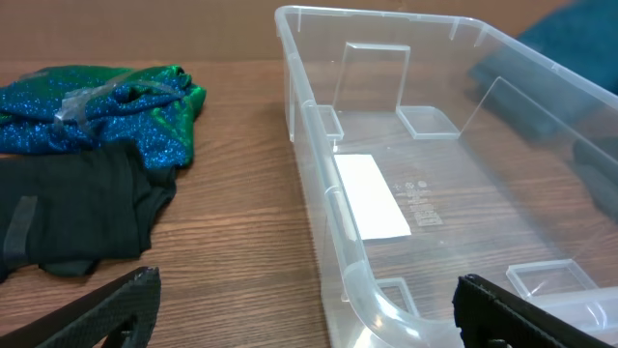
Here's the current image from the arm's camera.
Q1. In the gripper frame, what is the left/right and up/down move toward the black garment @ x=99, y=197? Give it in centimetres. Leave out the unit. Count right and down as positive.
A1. [-17.5, 5.9]

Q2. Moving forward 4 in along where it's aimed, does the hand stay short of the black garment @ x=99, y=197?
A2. Yes

